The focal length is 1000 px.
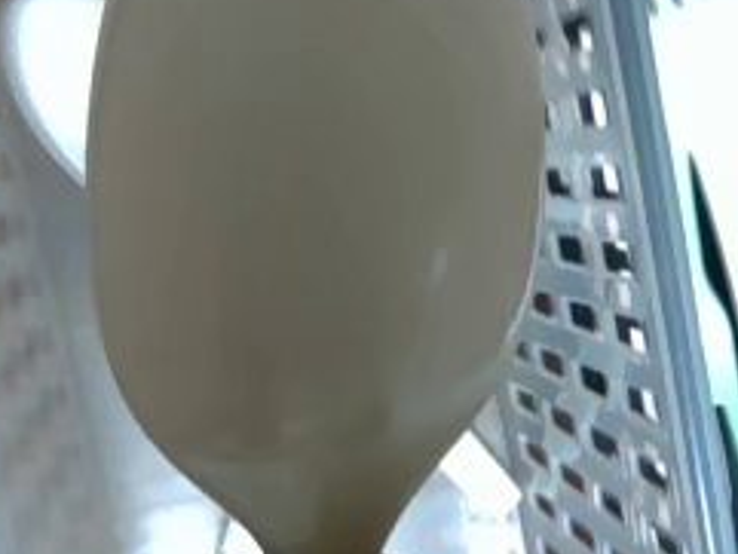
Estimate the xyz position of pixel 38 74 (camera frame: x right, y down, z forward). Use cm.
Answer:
(-7.6, -4.6, 22.2)

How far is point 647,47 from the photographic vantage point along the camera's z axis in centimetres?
16.5

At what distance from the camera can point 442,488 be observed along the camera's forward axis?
25.4cm

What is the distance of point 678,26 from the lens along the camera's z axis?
0.241 meters

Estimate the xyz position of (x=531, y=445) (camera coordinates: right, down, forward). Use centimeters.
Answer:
(3.9, 4.1, 24.5)

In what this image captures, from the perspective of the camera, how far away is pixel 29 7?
0.220 meters

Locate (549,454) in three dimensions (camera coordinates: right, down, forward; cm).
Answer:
(4.1, 4.1, 23.3)

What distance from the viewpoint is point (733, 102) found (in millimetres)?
249

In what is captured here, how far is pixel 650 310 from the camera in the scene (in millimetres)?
181

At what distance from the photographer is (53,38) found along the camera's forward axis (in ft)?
0.727

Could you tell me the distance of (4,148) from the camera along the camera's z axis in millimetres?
226

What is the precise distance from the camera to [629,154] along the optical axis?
174 mm
